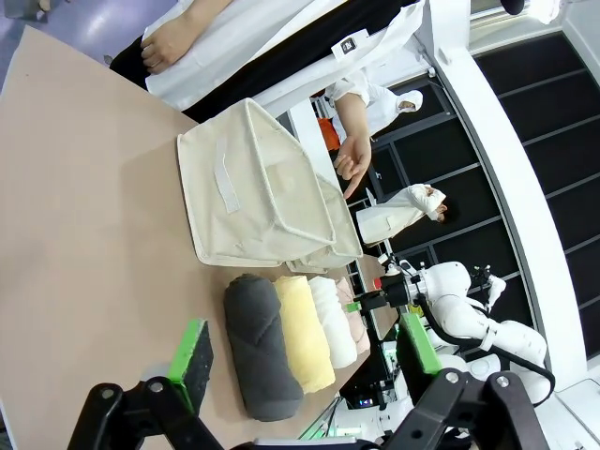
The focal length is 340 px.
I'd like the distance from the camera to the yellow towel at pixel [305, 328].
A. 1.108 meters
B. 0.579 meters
B.
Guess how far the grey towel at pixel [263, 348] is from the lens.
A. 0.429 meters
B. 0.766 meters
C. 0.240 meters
A.
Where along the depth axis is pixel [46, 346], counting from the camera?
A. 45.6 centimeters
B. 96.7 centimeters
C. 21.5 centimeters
C.
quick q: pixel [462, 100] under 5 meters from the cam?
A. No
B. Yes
B.
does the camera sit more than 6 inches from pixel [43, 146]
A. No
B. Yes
B.
